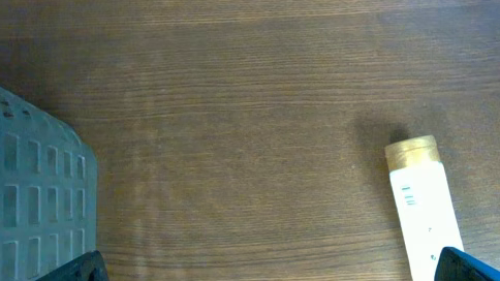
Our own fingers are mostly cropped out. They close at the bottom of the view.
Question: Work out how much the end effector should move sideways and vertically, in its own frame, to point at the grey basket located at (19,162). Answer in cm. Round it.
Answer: 17 centimeters left; 3 centimeters down

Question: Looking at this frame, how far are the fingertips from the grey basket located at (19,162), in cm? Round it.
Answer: 21 centimeters

